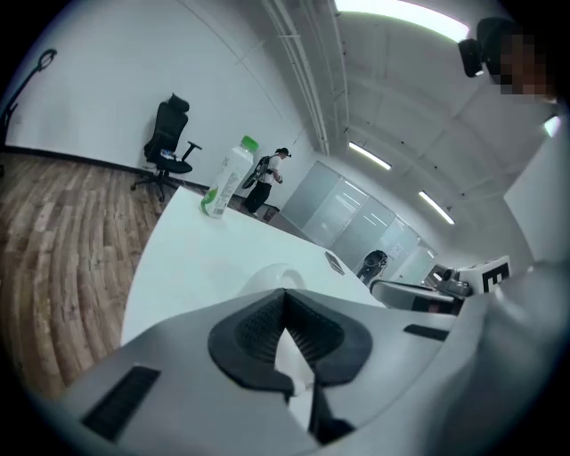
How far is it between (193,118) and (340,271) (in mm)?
2461

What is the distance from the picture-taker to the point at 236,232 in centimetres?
32.4

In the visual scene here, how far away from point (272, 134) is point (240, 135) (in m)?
0.838

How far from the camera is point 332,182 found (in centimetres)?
434.3

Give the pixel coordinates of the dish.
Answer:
(267,276)

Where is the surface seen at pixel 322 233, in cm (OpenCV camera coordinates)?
(132.2, 24.6, 447.0)

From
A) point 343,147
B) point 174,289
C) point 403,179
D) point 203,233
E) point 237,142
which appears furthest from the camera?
point 343,147

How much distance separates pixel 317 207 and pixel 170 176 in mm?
4118

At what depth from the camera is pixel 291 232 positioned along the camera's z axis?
12.928ft

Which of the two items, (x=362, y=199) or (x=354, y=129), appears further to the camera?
(x=362, y=199)

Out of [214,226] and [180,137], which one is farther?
[180,137]

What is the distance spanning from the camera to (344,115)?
115.05 inches

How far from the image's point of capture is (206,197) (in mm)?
271

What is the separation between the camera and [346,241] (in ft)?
13.635

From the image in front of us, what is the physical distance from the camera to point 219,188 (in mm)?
262

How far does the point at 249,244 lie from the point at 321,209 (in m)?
4.434

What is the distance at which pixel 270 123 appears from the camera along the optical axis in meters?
2.386

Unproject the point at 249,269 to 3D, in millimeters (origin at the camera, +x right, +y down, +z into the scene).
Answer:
(-67, 84, 251)
